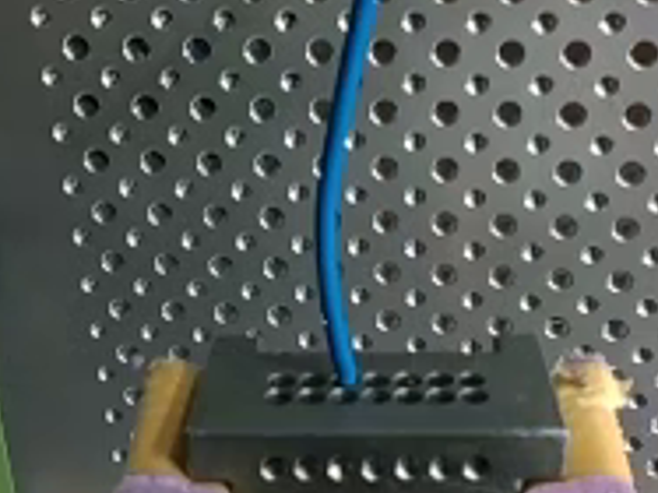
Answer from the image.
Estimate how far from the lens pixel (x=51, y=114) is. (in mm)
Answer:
358 millimeters.
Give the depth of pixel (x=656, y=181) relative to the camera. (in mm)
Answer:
337 millimeters.
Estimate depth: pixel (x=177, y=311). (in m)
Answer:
0.393 meters.
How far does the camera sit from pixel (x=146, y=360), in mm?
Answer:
403 millimeters.
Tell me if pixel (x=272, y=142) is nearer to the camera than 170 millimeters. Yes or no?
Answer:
No.
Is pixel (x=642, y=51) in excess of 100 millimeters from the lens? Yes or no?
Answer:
Yes.
